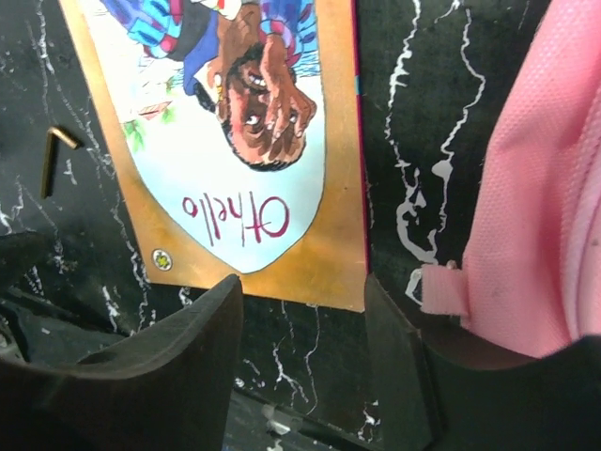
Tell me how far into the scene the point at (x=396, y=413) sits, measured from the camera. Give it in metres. It's about 0.093 m away.
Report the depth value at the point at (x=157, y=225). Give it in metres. It's roughly 0.218 m from the lens.
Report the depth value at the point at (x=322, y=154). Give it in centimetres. The camera is 16.4 cm from the point at (x=322, y=154).
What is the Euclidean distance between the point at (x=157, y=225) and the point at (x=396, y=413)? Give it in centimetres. It's about 16.5 cm.
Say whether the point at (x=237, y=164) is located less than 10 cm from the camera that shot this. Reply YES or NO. NO
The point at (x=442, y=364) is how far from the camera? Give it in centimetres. 6.5 cm from the camera.
